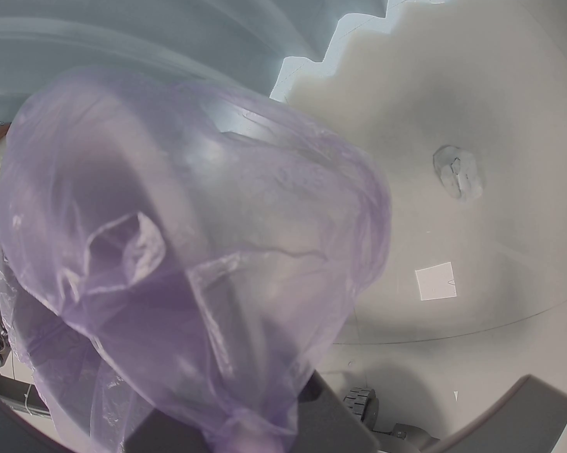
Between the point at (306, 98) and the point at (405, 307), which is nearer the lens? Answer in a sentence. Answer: Between the point at (405, 307) and the point at (306, 98), the lens is nearest to the point at (405, 307).
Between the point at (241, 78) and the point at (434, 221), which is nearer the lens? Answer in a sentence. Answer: Between the point at (434, 221) and the point at (241, 78), the lens is nearest to the point at (434, 221).
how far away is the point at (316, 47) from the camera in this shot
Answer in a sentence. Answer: The range from the camera to the point at (316, 47) is 0.400 m.
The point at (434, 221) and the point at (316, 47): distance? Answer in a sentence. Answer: A string stretched from the point at (434, 221) to the point at (316, 47) would measure 0.482 m.
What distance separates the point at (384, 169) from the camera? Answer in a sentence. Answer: The depth of the point at (384, 169) is 0.409 m.
